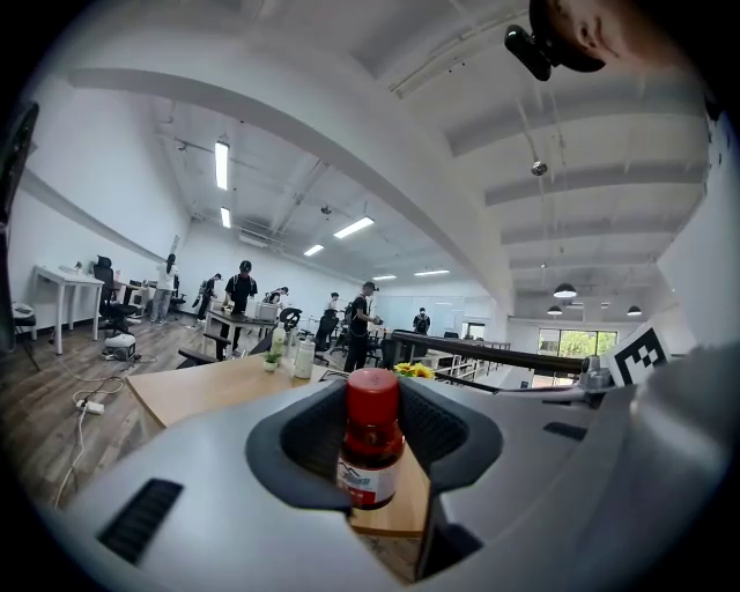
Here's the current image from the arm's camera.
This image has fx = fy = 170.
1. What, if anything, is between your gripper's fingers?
A small bottle with a red cap and a red and white label is between the fingers.
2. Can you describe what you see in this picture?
A wide fisheye view shows a grey gripper with black fingers around a red-capped bottle above a wooden table, with several people standing among desks and chairs in a bright white room behind it.
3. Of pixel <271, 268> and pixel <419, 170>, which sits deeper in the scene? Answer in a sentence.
Pixel <271, 268> is the farther one.
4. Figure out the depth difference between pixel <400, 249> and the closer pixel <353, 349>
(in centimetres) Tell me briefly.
234 cm, approximately.
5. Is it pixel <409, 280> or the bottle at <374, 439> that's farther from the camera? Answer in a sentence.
Pixel <409, 280> lies farther out.
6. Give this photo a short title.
Gripper at work in a busy office
